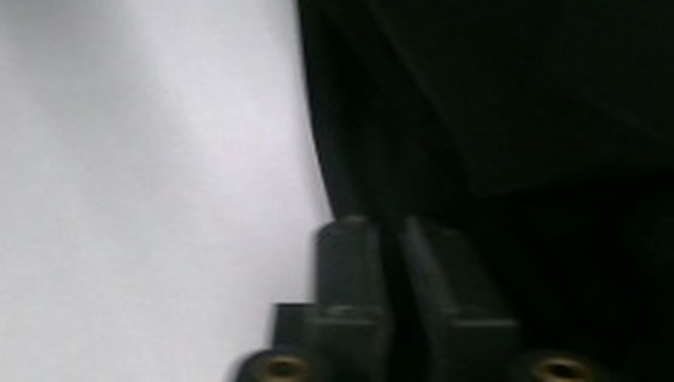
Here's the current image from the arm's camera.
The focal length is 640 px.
Please compare the surface at (284, 371) and the surface at (395, 53) and say which is nearer to the camera.
the surface at (284, 371)
The surface at (439, 53) is how far from the camera?
0.126 metres
depth from camera for the surface at (27, 91)
0.144 metres
Say how far the surface at (27, 91) is from the surface at (255, 275).
0.072 metres
Depth reading at the surface at (255, 275)?
0.121 metres
